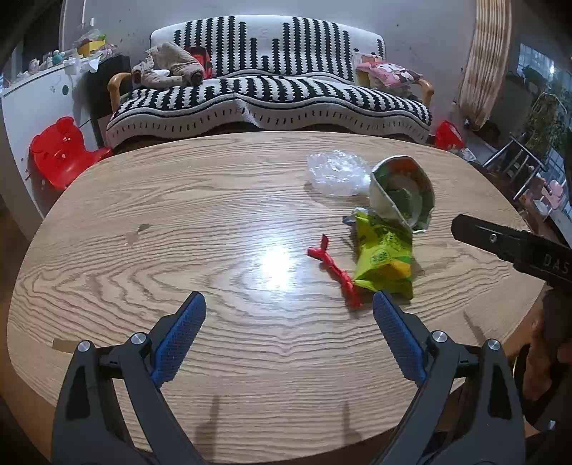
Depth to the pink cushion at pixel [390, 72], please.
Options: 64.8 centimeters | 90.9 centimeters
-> 90.9 centimeters
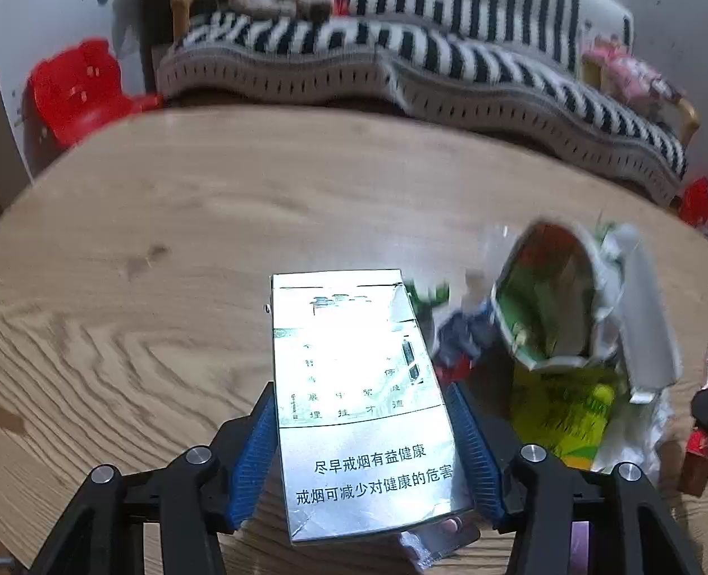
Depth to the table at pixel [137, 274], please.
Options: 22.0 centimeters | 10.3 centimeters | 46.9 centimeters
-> 22.0 centimeters
